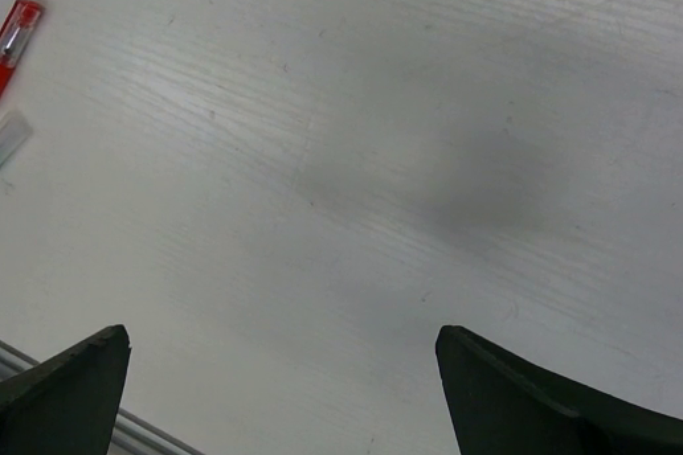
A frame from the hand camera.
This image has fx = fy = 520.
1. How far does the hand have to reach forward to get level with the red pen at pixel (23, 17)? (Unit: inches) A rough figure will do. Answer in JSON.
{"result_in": 6}
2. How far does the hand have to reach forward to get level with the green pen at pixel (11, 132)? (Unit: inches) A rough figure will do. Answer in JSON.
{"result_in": 6}
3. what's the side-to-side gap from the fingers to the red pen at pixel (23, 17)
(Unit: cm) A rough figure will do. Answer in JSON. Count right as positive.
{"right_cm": -12}
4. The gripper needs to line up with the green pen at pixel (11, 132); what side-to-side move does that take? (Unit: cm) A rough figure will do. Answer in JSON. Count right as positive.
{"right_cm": -14}
